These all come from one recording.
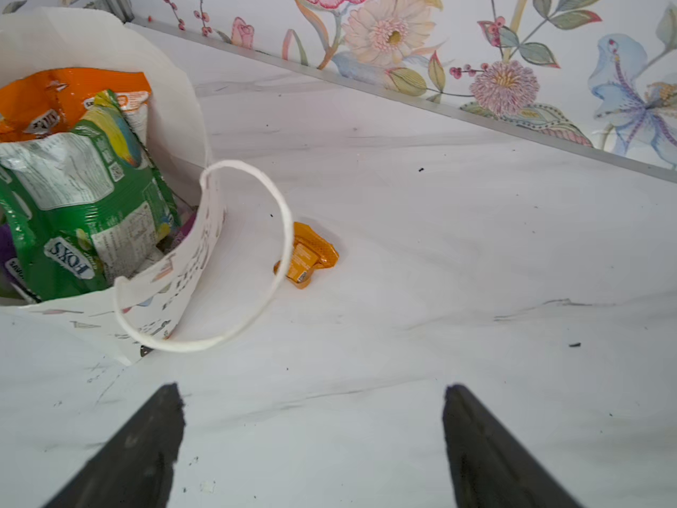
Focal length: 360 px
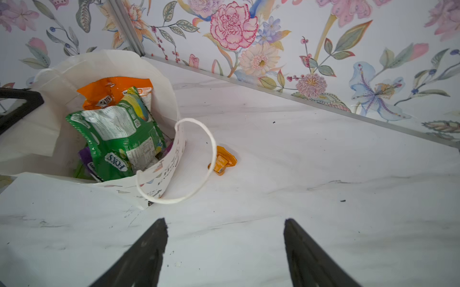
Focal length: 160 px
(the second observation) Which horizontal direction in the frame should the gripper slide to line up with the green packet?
left
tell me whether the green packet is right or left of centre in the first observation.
left
